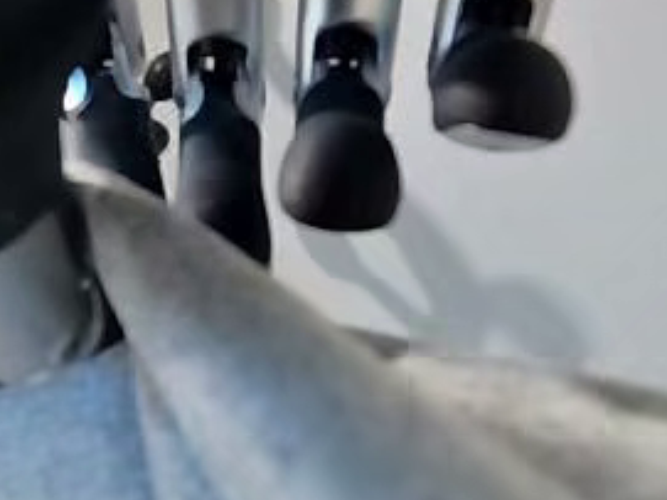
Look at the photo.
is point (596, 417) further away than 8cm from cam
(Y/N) Y
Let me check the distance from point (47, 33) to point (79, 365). That's roughly 5.7cm.
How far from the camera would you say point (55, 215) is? Depth: 9.4cm.
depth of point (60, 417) The camera is 10.7cm from point (60, 417).
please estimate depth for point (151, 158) Depth: 13.4cm.
